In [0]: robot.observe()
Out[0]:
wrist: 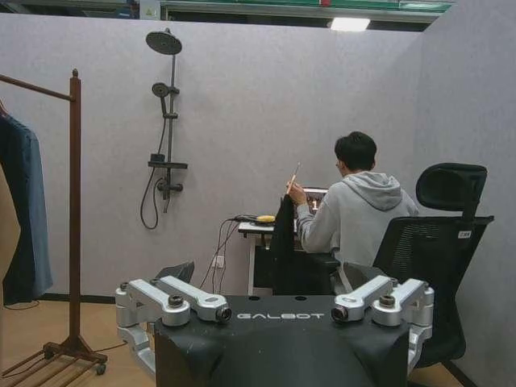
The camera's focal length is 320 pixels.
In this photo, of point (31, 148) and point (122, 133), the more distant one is point (122, 133).
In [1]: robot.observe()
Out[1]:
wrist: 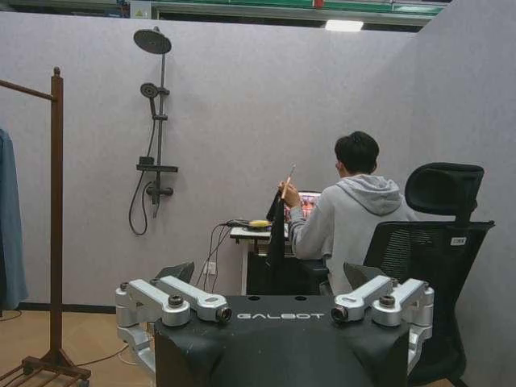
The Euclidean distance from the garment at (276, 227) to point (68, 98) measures 1.86 m.
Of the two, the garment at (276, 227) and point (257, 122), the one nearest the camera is the garment at (276, 227).
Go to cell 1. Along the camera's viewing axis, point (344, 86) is 2.18 m out.
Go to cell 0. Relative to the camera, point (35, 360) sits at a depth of 1.67 m.
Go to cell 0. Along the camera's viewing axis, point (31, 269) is 1.05 m out.
